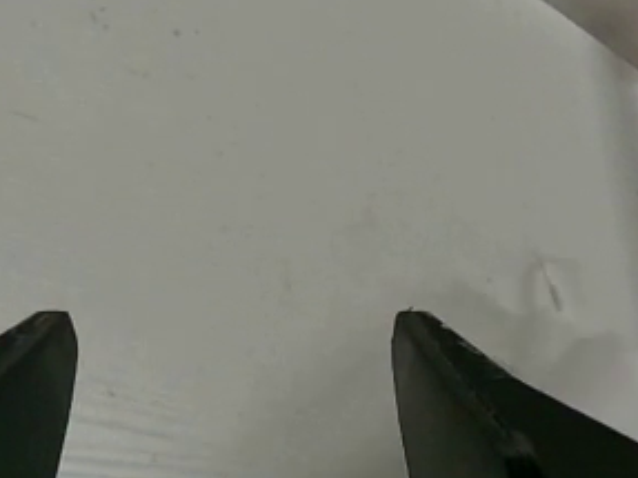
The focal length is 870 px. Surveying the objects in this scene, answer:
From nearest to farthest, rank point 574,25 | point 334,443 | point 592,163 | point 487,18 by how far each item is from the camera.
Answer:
point 334,443, point 487,18, point 592,163, point 574,25

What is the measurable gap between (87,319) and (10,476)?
217 mm

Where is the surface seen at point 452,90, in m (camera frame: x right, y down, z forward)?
(0.085, -0.095, 0.561)

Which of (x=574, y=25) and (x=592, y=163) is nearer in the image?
(x=592, y=163)

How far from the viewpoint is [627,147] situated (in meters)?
0.72

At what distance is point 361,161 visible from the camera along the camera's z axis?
47.0 centimetres

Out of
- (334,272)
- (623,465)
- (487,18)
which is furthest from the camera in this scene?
(487,18)

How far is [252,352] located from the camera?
1.229ft

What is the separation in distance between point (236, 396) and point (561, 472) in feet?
0.95

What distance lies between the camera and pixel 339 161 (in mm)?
457

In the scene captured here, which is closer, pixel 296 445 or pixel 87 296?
pixel 87 296

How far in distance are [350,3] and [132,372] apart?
0.28 m

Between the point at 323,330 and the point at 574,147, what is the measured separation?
1.076 ft

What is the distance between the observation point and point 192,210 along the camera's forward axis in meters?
0.38

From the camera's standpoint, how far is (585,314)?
0.58 meters

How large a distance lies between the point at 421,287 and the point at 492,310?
6.2 cm

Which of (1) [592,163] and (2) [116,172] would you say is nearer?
(2) [116,172]

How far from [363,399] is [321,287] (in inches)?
2.20

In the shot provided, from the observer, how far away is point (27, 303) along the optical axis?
1.010 ft

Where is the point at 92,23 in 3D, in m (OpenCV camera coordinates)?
(-0.099, -0.094, 0.371)

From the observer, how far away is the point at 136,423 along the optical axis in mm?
324

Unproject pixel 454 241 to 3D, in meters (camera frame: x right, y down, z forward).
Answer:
(0.078, 0.001, 0.507)

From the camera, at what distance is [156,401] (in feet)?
1.09
